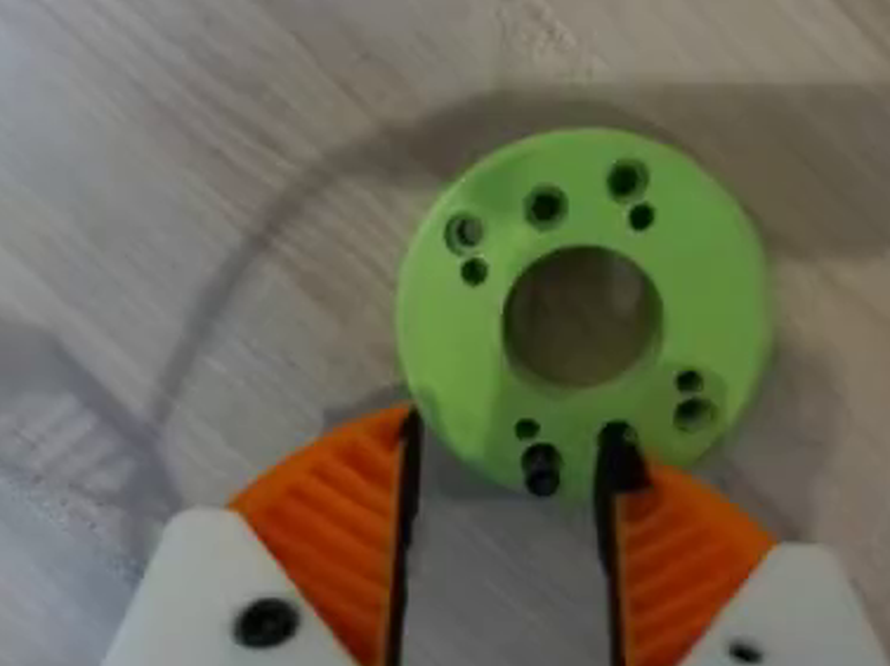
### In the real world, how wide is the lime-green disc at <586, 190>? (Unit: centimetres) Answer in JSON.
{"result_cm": 8.6}

